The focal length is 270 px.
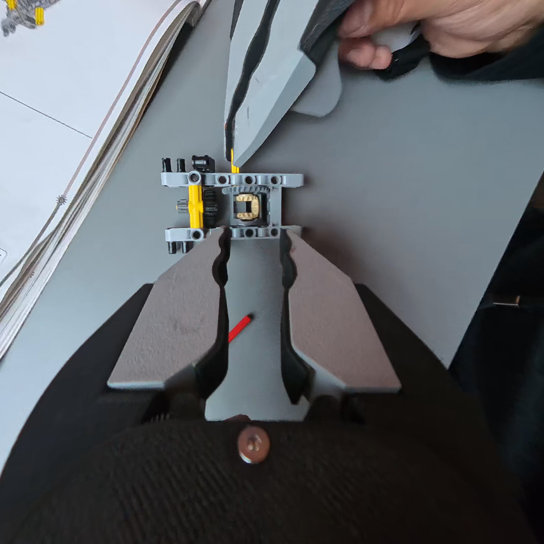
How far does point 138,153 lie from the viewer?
16.6 centimetres

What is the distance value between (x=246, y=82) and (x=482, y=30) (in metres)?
0.129

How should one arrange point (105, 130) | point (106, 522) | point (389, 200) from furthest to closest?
point (389, 200) > point (105, 130) > point (106, 522)

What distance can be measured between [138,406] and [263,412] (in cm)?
13.0

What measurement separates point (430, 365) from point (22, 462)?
0.295ft

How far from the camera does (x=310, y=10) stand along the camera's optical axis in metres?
0.108

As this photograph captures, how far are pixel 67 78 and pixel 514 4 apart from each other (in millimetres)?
247

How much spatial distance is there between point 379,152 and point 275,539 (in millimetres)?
213

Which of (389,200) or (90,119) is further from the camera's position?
(389,200)

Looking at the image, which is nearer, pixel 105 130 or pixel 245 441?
pixel 245 441

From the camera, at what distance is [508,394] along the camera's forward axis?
203 millimetres

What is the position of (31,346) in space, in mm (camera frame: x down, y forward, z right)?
(43, 152, -141)

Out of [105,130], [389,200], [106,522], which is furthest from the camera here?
[389,200]

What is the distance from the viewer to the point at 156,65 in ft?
0.520

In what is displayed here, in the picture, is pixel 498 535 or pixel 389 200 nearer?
pixel 498 535

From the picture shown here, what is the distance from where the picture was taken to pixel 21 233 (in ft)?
0.482

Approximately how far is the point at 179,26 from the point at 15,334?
0.213m

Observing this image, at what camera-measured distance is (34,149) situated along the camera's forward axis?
0.149m

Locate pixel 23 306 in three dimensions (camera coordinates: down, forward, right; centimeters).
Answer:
(1.9, 15.0, -14.6)

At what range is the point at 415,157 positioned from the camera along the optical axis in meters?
0.200

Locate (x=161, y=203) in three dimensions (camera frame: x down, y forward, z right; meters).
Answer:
(-0.045, 0.167, -0.072)

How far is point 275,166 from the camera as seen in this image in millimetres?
182

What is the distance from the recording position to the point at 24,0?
148 mm
